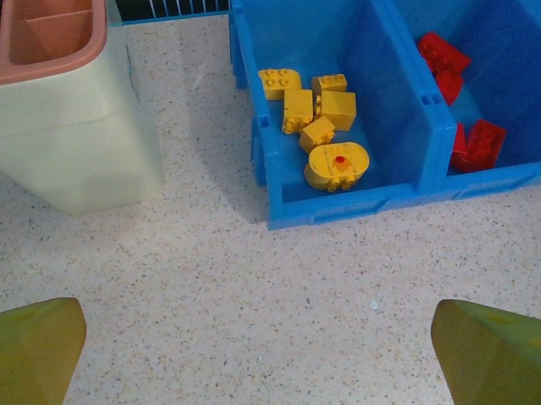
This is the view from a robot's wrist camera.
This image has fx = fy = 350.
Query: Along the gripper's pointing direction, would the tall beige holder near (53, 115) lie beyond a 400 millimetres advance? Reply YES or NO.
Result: NO
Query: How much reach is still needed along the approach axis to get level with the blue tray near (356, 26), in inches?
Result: approximately 14.0 inches
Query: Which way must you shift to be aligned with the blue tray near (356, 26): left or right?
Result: right
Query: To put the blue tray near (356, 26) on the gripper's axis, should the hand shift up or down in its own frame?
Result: up
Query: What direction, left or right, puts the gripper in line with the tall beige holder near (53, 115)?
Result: left
